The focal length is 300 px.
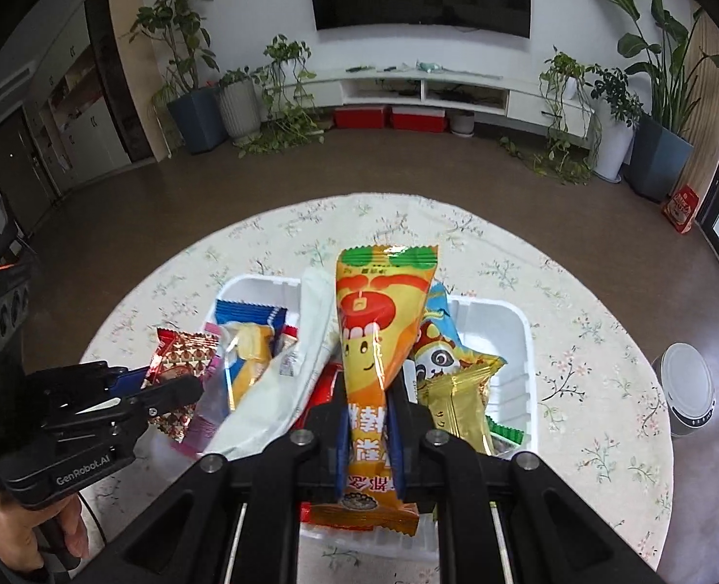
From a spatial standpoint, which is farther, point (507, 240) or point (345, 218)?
point (345, 218)

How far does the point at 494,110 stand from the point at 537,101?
0.884 feet

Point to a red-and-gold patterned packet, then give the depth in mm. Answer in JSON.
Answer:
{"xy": [181, 357], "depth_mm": 162}

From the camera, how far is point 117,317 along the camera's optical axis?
0.951ft

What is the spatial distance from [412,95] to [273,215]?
1639 mm

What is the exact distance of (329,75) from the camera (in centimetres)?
146.1

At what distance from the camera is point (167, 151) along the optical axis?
2128 mm

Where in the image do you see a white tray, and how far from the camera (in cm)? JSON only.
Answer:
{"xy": [521, 338], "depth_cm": 20.2}

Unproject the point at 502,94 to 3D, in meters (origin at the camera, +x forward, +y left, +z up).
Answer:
(1.346, -0.841, 1.197)

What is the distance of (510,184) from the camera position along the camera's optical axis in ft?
4.022

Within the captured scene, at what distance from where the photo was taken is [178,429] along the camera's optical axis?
0.480 feet

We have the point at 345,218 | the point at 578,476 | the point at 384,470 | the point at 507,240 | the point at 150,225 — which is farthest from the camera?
the point at 150,225

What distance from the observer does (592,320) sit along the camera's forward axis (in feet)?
0.748

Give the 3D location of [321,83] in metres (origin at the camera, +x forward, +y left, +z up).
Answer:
(1.463, 0.234, 1.256)

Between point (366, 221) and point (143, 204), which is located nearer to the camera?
point (366, 221)

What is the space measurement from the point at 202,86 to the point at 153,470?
2.473 metres

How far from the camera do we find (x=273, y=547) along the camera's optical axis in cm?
3.7

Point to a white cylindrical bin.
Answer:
[689,386]

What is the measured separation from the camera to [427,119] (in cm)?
158.5

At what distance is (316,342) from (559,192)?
1516 mm

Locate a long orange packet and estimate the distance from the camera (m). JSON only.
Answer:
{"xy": [380, 328], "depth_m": 0.103}
